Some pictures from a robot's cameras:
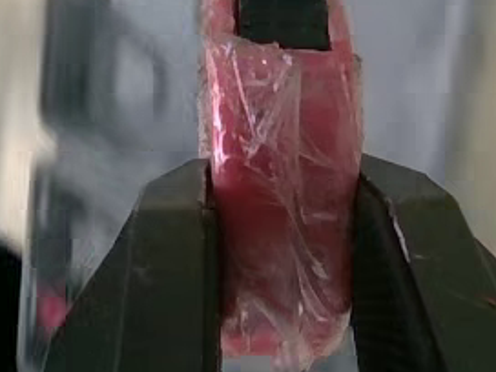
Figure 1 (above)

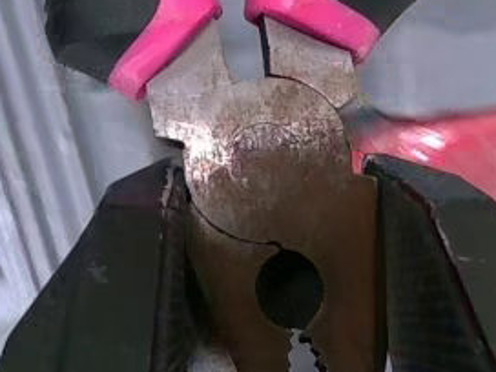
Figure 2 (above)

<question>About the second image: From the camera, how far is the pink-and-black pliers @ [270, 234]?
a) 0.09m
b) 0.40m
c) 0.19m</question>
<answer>a) 0.09m</answer>
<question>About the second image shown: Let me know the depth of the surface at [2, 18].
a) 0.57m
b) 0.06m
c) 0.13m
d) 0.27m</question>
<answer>c) 0.13m</answer>
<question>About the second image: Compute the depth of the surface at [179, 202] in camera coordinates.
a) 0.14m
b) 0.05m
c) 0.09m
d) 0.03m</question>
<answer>c) 0.09m</answer>
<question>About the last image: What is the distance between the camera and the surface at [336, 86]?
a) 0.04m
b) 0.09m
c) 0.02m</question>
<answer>b) 0.09m</answer>
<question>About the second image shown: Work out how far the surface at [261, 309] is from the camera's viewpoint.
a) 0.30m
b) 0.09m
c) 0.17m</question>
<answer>b) 0.09m</answer>
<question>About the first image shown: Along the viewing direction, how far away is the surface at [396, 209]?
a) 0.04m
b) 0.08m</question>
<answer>b) 0.08m</answer>
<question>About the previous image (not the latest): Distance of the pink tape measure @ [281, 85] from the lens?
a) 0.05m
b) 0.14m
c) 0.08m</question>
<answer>c) 0.08m</answer>
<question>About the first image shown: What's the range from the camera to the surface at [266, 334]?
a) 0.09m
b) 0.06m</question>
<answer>a) 0.09m</answer>
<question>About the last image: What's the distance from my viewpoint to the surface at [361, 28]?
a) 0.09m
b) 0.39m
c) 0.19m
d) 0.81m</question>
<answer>a) 0.09m</answer>
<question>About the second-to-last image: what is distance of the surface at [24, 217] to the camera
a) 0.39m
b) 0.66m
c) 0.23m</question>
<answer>a) 0.39m</answer>
